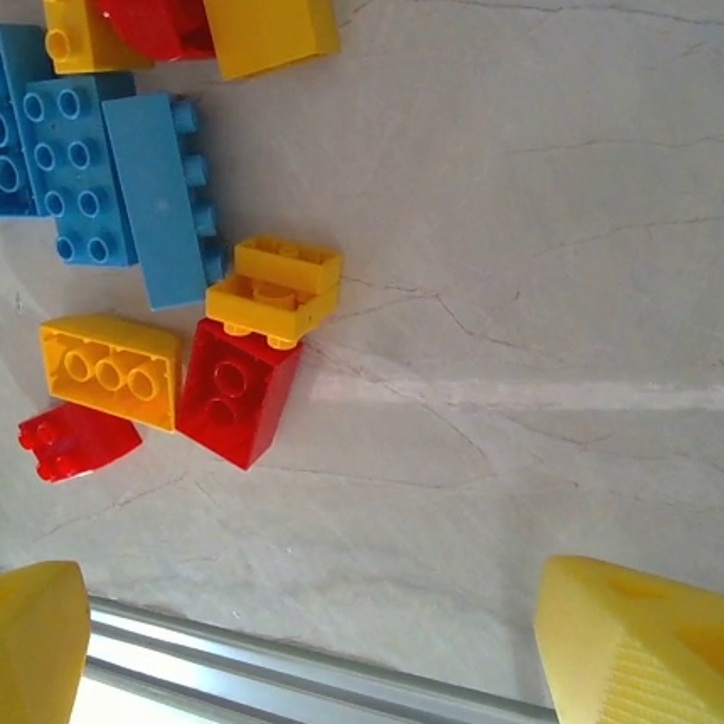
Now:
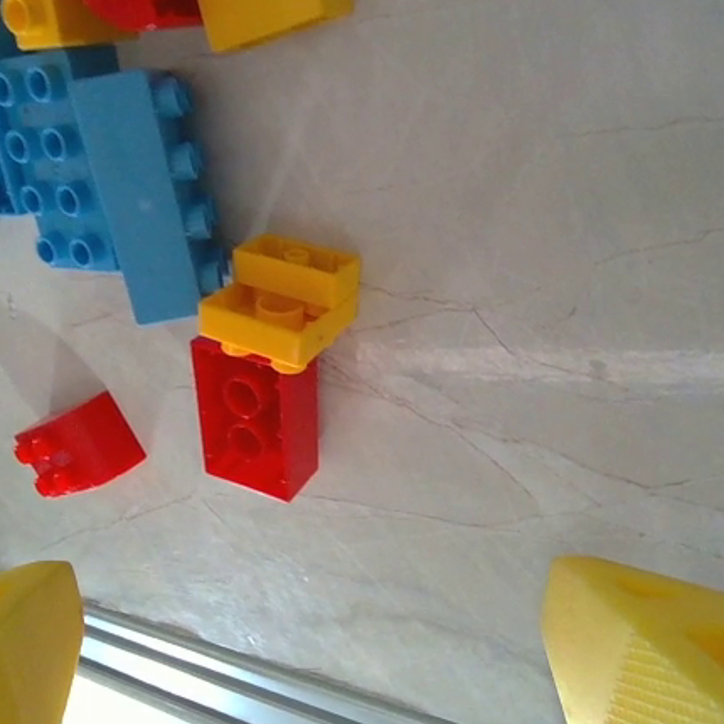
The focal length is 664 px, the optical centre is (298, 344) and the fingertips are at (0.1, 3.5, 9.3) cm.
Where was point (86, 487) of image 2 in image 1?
[85, 470]
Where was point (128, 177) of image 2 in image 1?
[149, 181]
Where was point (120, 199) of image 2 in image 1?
[140, 200]
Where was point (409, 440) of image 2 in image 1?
[382, 412]
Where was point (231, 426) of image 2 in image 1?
[223, 405]
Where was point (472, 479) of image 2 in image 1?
[435, 444]
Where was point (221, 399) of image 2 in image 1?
[213, 382]
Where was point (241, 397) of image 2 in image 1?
[230, 378]
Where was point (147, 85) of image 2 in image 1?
[168, 105]
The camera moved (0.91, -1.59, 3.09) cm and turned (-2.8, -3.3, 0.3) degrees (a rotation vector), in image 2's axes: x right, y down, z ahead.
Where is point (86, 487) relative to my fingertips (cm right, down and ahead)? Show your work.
Match in image 1: (85, 470)
Lens distortion: small
Corrected for the turn = (85, 470) rotated by (2.8, 3.3, -0.3) degrees = (129, 436)
Shift in y = 436 − 487 = -51 px
Pixels from centre = 436 − 344 = 92 px
Depth = (focal length × move down − pixels from centre × move ahead) / shift = (664 × (-1.59) − 92 × 3.09) / (-51) = (-1055.76 − 284.28) / (-51) = -1340.04 / (-51) = 26.3 cm
Right of the camera = (x − centre x) × depth / focal length = (86 − 298) × 26.3 / 664 = -8.4 cm
Down from the camera = (y − centre y) × depth / focal length = (487 − 344) × 26.3 / 664 = 5.7 cm
From the fingertips = (right, down, depth) − fingertips = (-8.4, 5.7, 26.3) − (0.1, 3.5, 9.3) = (-8.5, 2.2, 17.0) cm
Between the fingers? no
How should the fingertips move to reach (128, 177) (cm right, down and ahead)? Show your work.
Match in image 1: (149, 181)
Lens distortion: small
Corrected for the turn = (149, 181) rotated by (2.8, 3.3, -0.3) degrees = (186, 149)
Shift in x = 186 − 128 = 58 px
Pixels from centre = 186 − 298 = -112 px
Depth = (focal length × move right − pixels from centre × move ahead) / shift = (664 × 0.91 − (-112) × 3.09) / 58 = (604.24 − (-346.08)) / 58 = 950.32 / 58 = 16.4 cm
Right of the camera = (x − centre x) × depth / focal length = (128 − 298) × 16.4 / 664 = -4.2 cm
Down from the camera = (y − centre y) × depth / focal length = (177 − 344) × 16.4 / 664 = -4.1 cm
From the fingertips = (right, down, depth) − fingertips = (-4.2, -4.1, 16.4) − (0.1, 3.5, 9.3) = (-4.3, -7.6, 7.1) cm
Between the fingers? no
